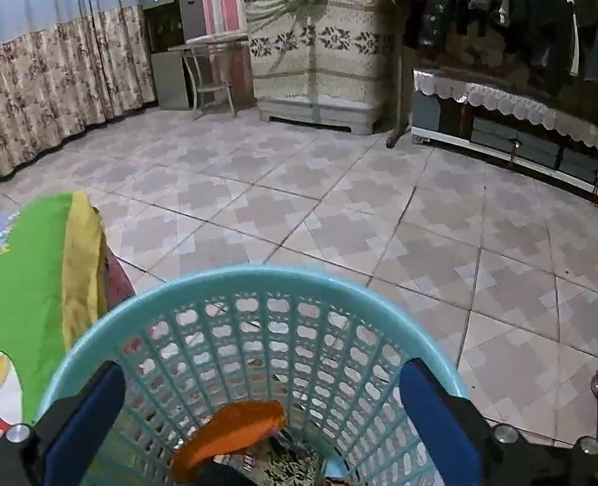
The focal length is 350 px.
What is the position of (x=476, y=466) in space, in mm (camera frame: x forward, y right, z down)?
(59, 42, 49)

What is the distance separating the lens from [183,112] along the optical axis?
244.9 cm

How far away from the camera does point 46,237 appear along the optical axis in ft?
1.071

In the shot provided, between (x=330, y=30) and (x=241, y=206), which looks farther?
(x=330, y=30)

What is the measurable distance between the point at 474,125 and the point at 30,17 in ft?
9.417

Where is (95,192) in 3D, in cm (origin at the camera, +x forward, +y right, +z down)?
(146.5, -97.6, -25.9)

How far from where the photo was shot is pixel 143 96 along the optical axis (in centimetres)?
256.9

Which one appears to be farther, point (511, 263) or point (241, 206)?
point (241, 206)

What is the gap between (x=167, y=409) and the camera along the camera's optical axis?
259 mm

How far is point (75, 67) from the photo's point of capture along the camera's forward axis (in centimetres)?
195.9

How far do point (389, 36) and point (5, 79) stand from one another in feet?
8.009

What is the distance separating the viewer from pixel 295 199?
1.308 m

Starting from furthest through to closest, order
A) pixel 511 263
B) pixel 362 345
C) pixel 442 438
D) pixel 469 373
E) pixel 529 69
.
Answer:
pixel 529 69, pixel 511 263, pixel 469 373, pixel 362 345, pixel 442 438

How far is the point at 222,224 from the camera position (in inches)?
46.83

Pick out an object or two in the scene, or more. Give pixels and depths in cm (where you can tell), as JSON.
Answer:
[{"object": "printed wrapper", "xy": [288, 472], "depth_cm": 27.6}, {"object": "long orange peel", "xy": [228, 435], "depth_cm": 27.3}, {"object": "turquoise mesh basket", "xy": [259, 279]}]

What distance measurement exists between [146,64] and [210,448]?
3.022m

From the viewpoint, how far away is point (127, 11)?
2.099 meters

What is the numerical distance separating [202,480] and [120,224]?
3.819ft
